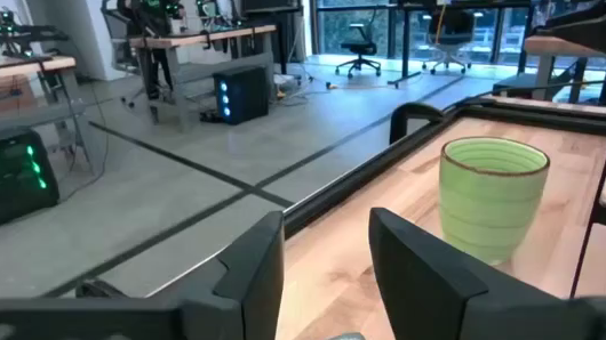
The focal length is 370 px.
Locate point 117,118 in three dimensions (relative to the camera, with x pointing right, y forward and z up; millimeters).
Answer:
(-2127, 4134, 594)

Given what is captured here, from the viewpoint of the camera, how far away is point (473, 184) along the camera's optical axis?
0.317 metres

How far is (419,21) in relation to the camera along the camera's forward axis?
477.6 centimetres

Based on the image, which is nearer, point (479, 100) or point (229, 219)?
point (479, 100)

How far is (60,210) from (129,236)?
2.256 feet

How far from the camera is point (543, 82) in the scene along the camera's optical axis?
180.3cm

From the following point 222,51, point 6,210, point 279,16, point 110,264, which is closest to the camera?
point 110,264

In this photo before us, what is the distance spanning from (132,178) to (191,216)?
0.816 meters

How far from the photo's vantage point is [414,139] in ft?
2.116

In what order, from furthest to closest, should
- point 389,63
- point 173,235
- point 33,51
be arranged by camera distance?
point 389,63, point 33,51, point 173,235

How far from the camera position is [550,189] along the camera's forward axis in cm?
48.7

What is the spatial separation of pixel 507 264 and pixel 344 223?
17.0 centimetres

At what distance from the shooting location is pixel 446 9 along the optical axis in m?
3.868

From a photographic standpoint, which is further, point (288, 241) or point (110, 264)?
point (110, 264)

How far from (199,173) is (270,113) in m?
1.469

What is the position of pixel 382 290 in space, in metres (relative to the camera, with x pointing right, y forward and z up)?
(0.020, 0.095, -0.031)

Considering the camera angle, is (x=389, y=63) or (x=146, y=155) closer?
(x=146, y=155)

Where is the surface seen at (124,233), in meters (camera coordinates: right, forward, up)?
(-0.986, 2.006, -0.349)

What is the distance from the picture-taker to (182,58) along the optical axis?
371.5 centimetres

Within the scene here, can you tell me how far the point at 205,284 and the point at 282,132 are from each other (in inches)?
130.84

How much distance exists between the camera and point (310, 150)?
2.951 meters

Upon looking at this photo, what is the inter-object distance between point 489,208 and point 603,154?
1.305 ft

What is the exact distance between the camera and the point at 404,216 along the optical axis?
449 millimetres
